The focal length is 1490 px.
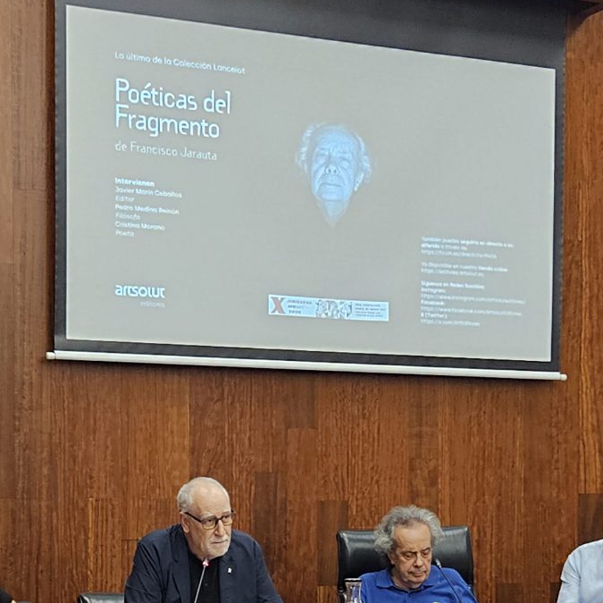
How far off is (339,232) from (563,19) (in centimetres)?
134

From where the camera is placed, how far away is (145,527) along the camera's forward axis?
5.22 meters

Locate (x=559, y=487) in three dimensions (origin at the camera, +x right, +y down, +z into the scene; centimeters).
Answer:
(103, 74, 598)

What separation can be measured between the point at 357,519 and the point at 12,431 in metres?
1.35

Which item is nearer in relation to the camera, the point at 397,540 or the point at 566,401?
the point at 397,540

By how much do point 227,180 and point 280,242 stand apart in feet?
1.01

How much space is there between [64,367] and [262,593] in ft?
3.57

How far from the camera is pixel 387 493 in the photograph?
5650 millimetres

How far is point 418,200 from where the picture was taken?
18.8 ft

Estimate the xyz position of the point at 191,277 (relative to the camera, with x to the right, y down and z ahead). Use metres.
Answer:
(-0.39, -0.09, 5.31)

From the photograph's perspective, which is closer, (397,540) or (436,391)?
(397,540)

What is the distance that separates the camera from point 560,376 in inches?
234

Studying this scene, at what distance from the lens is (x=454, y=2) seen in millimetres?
5794

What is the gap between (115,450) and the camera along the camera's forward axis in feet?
17.0

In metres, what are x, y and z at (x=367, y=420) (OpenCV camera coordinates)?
(0.25, 0.45, 5.63)

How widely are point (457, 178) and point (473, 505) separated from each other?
1274mm

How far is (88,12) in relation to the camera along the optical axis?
5156 millimetres

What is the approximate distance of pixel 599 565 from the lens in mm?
5181

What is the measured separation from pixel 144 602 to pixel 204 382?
1.10 m

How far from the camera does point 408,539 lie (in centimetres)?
470
